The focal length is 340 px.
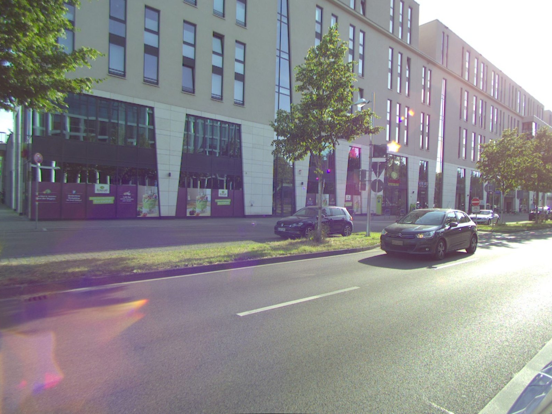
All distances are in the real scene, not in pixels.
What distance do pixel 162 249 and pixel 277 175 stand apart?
18160 mm

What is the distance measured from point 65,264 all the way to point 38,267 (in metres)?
0.75

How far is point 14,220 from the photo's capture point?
17883 millimetres

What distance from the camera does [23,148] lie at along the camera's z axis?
19.1 m

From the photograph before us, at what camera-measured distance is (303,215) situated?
596 inches

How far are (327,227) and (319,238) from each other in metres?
0.52

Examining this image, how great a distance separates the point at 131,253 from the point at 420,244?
27.5 ft

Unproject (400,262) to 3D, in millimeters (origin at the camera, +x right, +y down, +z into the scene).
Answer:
(3376, 1435, 9305)

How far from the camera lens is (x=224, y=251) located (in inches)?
375

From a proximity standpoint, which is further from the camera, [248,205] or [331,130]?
[248,205]

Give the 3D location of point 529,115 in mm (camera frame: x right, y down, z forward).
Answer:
(52483, -18318, 70879)

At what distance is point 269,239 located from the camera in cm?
1431

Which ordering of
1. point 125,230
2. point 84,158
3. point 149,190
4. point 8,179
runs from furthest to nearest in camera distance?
1. point 8,179
2. point 149,190
3. point 84,158
4. point 125,230

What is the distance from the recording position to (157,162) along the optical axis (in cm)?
2159

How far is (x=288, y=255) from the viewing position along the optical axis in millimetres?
9395

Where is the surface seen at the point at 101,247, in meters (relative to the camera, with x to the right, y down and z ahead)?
(-5.72, 1.28, 11.18)

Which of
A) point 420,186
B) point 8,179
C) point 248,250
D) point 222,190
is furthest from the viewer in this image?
point 420,186

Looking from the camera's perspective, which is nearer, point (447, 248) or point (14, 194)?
point (447, 248)

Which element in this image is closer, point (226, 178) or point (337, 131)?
point (337, 131)

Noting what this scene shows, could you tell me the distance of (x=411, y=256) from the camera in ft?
33.7

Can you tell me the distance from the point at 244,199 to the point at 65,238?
14.5 m

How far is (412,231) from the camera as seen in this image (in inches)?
396

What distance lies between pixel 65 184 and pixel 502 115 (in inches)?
2769
